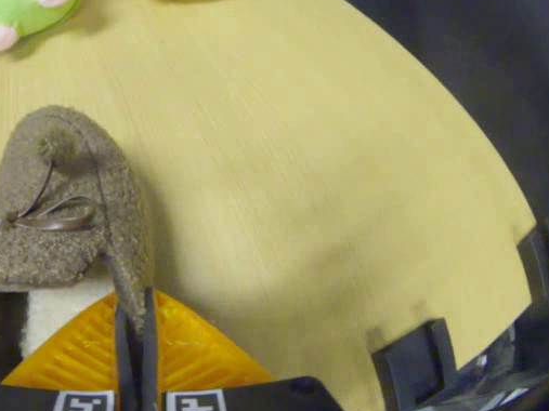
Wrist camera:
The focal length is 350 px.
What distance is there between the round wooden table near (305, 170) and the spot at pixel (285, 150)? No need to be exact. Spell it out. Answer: Twenty-six millimetres
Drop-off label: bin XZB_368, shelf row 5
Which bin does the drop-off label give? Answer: XZB_368
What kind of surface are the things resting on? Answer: A light wooden tabletop
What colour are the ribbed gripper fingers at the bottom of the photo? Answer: The ribbed gripper fingers are orange.
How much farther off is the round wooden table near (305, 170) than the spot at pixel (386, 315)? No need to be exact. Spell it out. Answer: Forty millimetres
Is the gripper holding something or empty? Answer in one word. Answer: Holding
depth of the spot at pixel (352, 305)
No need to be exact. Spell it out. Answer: Two hundred forty-five millimetres
